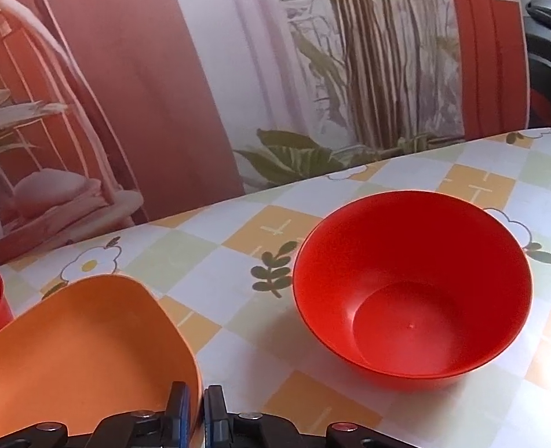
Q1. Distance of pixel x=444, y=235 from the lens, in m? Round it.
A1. 0.24

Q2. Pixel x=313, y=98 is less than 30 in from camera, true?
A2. Yep

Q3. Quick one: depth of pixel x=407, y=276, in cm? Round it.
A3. 25

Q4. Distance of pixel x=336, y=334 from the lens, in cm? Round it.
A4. 22

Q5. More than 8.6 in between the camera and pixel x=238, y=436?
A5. Nope

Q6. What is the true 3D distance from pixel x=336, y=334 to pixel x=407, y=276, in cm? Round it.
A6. 7

